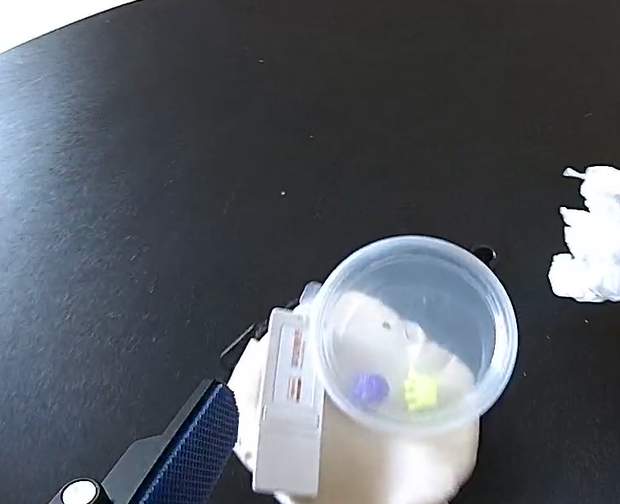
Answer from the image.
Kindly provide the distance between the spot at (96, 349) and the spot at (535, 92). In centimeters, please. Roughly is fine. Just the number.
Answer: 25
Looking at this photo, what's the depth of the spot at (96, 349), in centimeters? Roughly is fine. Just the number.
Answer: 18
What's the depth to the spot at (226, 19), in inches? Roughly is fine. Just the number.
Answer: 11
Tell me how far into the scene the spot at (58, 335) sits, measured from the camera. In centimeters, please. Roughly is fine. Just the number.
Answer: 18
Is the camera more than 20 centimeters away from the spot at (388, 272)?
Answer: no
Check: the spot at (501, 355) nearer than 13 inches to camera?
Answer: yes
